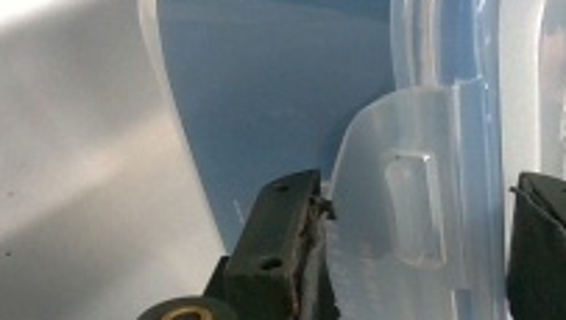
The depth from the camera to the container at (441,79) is 3.4 in.
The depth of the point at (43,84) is 6.6 in.
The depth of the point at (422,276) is 3.9 in.
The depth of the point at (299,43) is 4.0 in.
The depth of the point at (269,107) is 4.5 in.
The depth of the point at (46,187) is 6.1 in.
